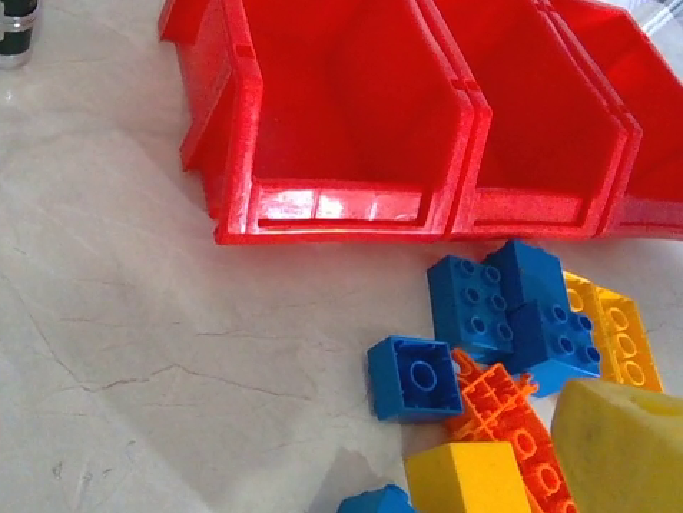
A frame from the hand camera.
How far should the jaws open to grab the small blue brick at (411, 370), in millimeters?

37 mm

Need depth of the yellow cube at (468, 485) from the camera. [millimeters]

210 mm

